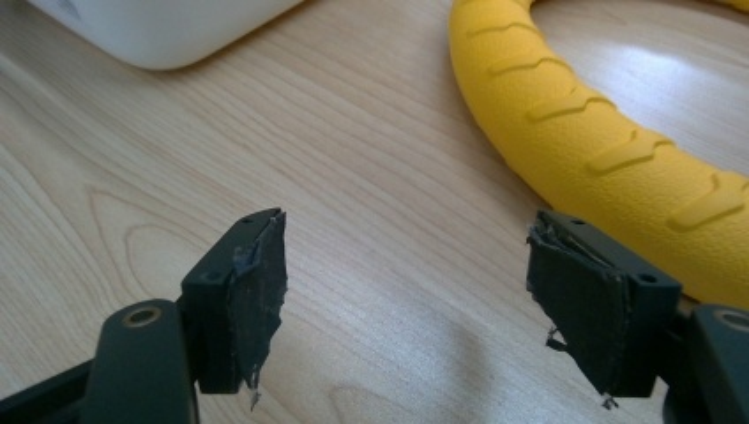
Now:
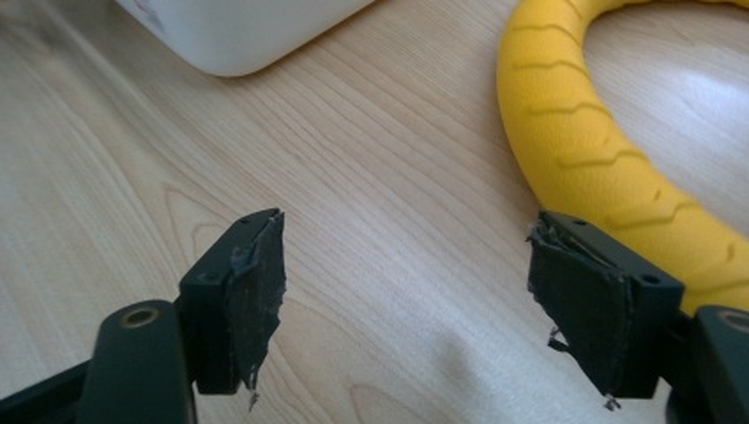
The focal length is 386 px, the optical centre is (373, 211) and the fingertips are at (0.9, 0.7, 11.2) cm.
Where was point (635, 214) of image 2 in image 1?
[614, 156]
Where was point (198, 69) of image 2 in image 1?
[127, 64]
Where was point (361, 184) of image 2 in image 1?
[319, 169]
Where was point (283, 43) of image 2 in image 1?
[221, 31]
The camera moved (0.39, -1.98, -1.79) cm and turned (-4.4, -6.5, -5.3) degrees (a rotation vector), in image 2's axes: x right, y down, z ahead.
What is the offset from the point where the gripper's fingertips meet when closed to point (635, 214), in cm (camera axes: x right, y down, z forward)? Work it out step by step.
Match in image 1: (614, 156)
Lens distortion: small
Corrected for the turn = (614, 156) rotated by (4.4, 6.5, 5.3) degrees = (689, 146)
Parallax in y = 146 - 214 = -68 px
Pixels from centre = 146 - 211 = -65 px
Depth = (focal length · move down - pixels from centre · move ahead) / parallax = (386 · (-1.98) - (-65) · (-1.79)) / (-68) = (-764.28 - 116.35) / (-68) = -880.63 / (-68) = 13.0 cm
Right of the camera = (x - centre x) · depth / focal length = (635 - 373) · 13.0 / 386 = 8.8 cm
Down from the camera = (y - centre y) · depth / focal length = (214 - 211) · 13.0 / 386 = 0.1 cm
Offset = (right, down, depth) - fingertips = (8.8, 0.1, 13.0) - (0.9, 0.7, 11.2) = (7.9, -0.6, 1.8) cm
Between the fingers? no
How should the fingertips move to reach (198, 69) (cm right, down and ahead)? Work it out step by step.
Match in image 1: (127, 64)
Lens distortion: small
Corrected for the turn = (127, 64) rotated by (4.4, 6.5, 5.3) degrees = (193, 19)
Parallax in y = 19 - 69 = -50 px
Pixels from centre = 19 - 211 = -192 px
Depth = (focal length · move down - pixels from centre · move ahead) / parallax = (386 · (-1.98) - (-192) · (-1.79)) / (-50) = (-764.28 - 343.68) / (-50) = -1107.96 / (-50) = 22.2 cm
Right of the camera = (x - centre x) · depth / focal length = (198 - 373) · 22.2 / 386 = -10.1 cm
Down from the camera = (y - centre y) · depth / focal length = (69 - 211) · 22.2 / 386 = -8.2 cm
Offset = (right, down, depth) - fingertips = (-10.1, -8.2, 22.2) - (0.9, 0.7, 11.2) = (-11.0, -8.9, 11.0) cm
Between the fingers? no
